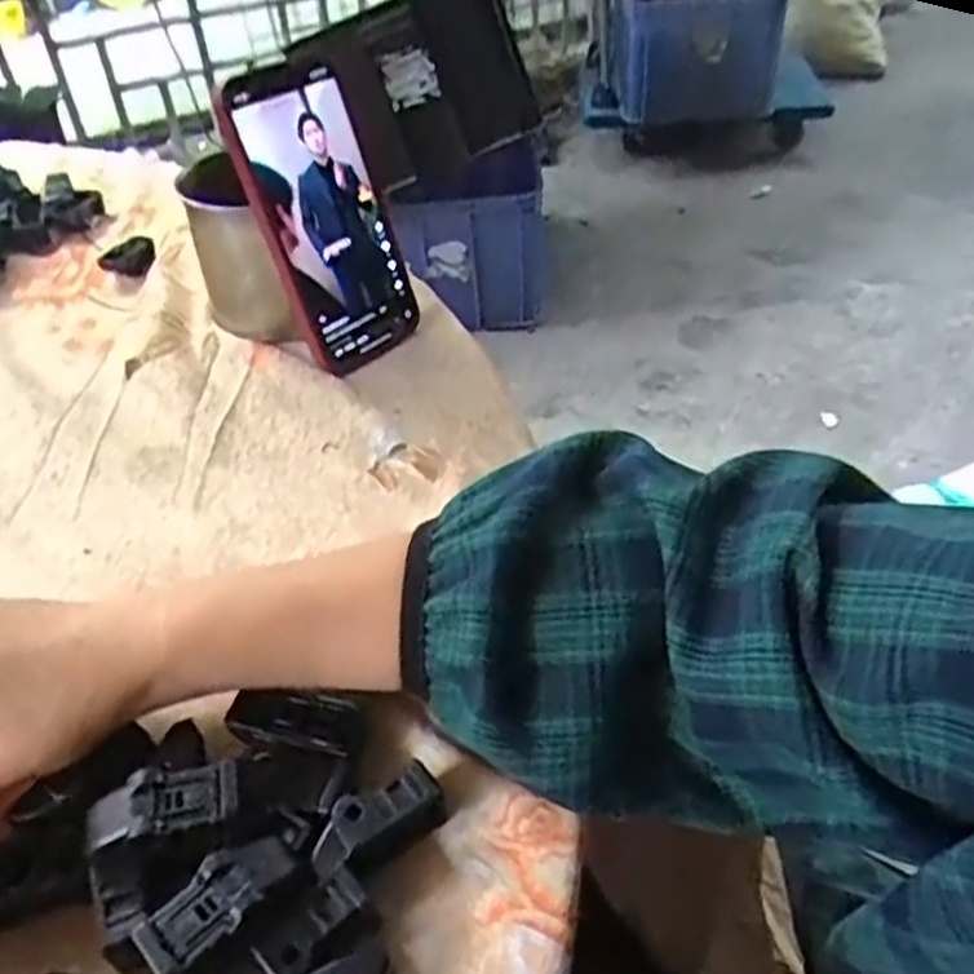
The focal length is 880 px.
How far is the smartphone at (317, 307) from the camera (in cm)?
48.3
